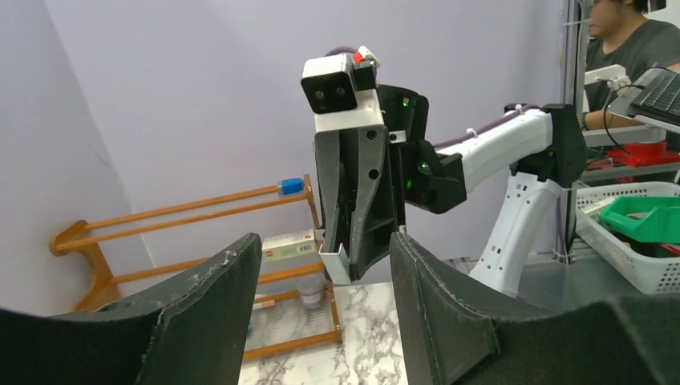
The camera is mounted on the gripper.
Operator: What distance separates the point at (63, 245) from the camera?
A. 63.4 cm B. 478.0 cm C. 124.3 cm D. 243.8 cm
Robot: A.
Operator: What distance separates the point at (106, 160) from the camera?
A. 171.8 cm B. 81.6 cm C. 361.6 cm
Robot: B.
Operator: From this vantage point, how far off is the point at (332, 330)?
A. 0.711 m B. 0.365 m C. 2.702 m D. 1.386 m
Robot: A.
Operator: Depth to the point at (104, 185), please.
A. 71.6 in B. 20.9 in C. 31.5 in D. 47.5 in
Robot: C.
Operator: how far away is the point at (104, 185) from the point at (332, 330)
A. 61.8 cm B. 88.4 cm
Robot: A.
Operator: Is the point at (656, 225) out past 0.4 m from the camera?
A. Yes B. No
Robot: A.
